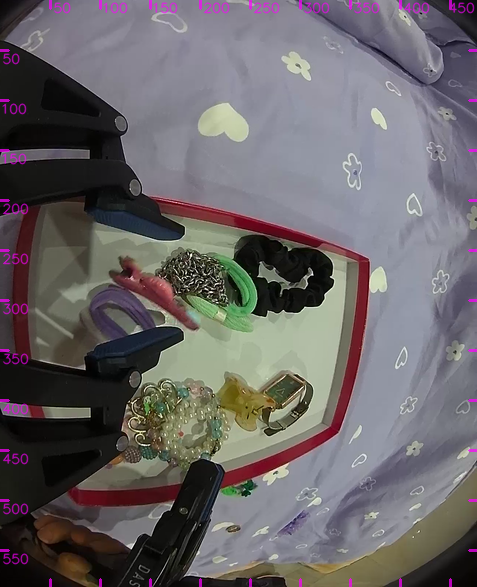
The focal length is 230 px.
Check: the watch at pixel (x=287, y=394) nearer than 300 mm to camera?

Yes

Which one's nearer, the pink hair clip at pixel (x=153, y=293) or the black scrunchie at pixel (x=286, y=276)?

pink hair clip

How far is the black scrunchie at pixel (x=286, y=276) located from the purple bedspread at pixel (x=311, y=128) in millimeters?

151

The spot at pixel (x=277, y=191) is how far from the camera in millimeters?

170

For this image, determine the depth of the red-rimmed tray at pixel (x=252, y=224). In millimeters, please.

141

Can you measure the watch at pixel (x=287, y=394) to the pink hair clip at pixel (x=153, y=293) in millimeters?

136

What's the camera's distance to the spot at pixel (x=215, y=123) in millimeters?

137

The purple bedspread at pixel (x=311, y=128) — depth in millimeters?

176

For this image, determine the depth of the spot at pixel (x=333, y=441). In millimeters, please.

247

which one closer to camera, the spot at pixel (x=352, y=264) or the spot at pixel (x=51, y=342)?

spot at pixel (x=51, y=342)

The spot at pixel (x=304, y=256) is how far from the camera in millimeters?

177

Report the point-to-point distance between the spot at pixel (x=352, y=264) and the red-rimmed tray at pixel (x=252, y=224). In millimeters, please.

149

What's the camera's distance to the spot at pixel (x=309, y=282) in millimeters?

174

